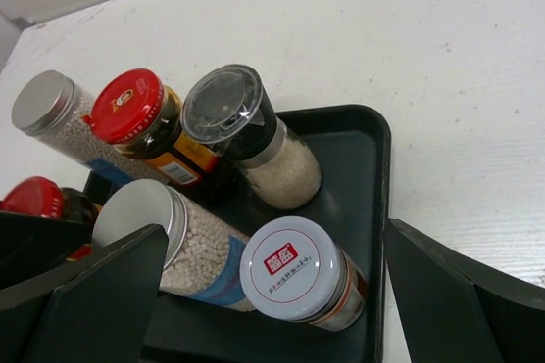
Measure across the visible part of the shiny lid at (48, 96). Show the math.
Actual span: about 5.6 cm
Endpoints: (18, 127), (67, 78)
Span in pixels = sqrt((67 - 18)^2 + (127 - 78)^2) = 69 px
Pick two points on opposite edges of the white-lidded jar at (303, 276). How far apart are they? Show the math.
Actual span: about 5.8 cm
Endpoints: (294, 321), (315, 223)
Span in pixels = sqrt((315 - 294)^2 + (321 - 223)^2) = 100 px
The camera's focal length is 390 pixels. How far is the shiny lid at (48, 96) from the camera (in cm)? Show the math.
Distance from the camera = focal length * actual span / span in pixels = 390 * 5.6 / 69 = 31.7 cm
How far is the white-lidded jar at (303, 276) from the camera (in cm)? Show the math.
Distance from the camera = focal length * actual span / span in pixels = 390 * 5.8 / 100 = 22.6 cm
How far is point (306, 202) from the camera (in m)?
0.343
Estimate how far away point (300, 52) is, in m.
0.434
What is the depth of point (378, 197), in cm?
31.9
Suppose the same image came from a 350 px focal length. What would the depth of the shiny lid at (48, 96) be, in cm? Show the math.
Distance from the camera = focal length * actual span / span in pixels = 350 * 5.6 / 69 = 28.4 cm
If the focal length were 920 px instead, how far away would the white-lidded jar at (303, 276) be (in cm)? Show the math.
Distance from the camera = focal length * actual span / span in pixels = 920 * 5.8 / 100 = 53.4 cm
